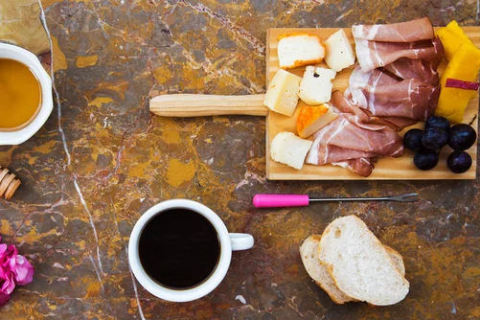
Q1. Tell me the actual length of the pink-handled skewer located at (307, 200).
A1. I'd say 141 mm.

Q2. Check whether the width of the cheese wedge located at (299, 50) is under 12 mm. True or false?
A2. false

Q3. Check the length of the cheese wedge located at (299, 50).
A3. Approximately 40 mm.

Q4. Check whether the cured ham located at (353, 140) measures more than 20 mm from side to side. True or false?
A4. true

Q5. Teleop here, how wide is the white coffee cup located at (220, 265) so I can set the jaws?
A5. That'd be about 78 mm.

